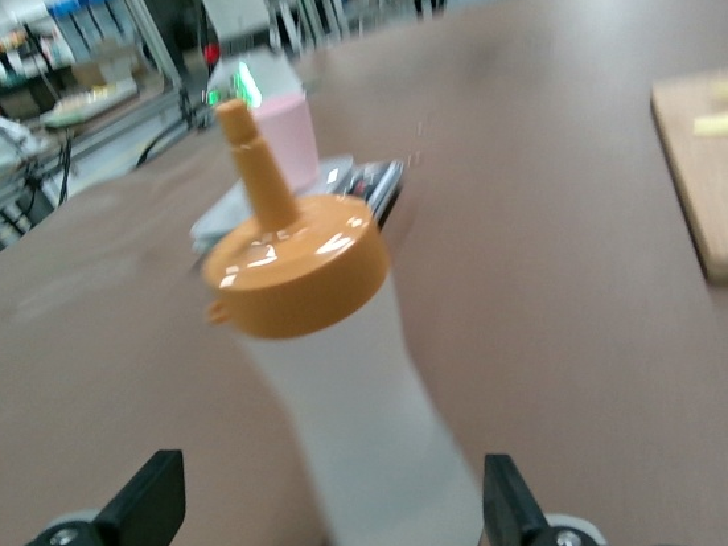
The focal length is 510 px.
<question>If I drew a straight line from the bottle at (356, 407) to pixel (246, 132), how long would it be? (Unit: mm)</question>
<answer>The distance is about 87 millimeters.</answer>
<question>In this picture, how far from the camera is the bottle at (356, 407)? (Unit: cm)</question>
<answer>Approximately 15.9 centimeters.</answer>
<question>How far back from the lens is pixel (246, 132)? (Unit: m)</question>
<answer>About 0.138 meters.</answer>
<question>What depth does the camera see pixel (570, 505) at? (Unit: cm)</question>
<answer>Depth: 21.9 centimeters.</answer>
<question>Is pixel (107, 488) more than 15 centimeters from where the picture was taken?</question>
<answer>Yes.</answer>
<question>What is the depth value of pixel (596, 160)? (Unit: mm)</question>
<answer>Depth: 472 millimeters.</answer>
